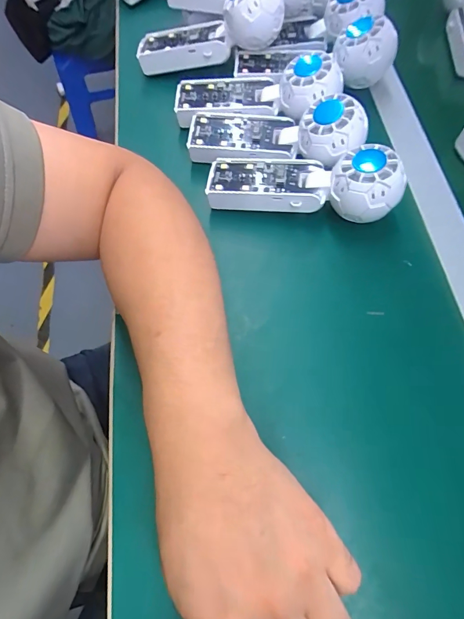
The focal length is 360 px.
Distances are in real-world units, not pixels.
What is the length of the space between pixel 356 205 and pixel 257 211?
0.299 feet

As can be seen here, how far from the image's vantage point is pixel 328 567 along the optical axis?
0.171 meters

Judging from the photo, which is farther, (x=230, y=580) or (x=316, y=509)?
(x=316, y=509)

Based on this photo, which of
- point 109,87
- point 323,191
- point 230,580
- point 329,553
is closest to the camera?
point 230,580

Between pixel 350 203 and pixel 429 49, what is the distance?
0.402 m

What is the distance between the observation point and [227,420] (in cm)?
19.1

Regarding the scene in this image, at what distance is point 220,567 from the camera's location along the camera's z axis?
15.5cm

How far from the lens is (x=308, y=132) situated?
33.4cm

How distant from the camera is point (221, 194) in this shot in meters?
0.335

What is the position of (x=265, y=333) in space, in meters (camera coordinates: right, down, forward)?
(0.030, 0.021, 0.309)

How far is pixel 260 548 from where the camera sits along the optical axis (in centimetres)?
16.2

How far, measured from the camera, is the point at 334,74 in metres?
0.353

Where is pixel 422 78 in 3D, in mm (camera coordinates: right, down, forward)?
(285, -344, 545)

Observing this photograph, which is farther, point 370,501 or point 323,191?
point 323,191

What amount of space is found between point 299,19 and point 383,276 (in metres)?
0.348

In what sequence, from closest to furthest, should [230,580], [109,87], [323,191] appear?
[230,580]
[323,191]
[109,87]

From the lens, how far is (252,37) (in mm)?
393

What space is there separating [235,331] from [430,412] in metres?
0.168

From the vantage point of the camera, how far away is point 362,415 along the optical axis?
0.935 ft

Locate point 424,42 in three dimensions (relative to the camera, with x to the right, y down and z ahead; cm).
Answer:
(28.0, -38.6, 53.0)

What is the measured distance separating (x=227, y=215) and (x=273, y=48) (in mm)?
220

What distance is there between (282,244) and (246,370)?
0.129 m

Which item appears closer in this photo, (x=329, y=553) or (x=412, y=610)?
(x=329, y=553)
